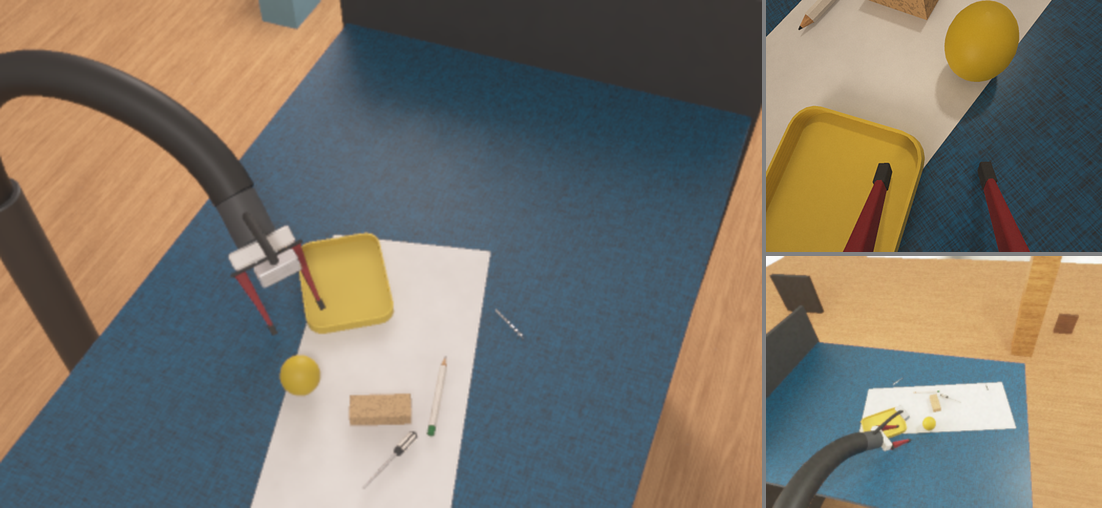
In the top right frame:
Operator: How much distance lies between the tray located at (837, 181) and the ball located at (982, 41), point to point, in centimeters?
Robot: 17 centimeters.
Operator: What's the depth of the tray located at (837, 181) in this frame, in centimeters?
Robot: 14 centimeters.
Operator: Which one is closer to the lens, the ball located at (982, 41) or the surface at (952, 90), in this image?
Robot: The ball located at (982, 41).
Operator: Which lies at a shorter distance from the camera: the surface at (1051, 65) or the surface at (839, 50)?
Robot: The surface at (1051, 65).
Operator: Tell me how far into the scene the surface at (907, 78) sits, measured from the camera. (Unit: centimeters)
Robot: 16 centimeters.
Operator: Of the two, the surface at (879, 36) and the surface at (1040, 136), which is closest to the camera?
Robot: The surface at (1040, 136).
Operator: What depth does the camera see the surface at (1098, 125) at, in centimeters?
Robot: 13 centimeters.
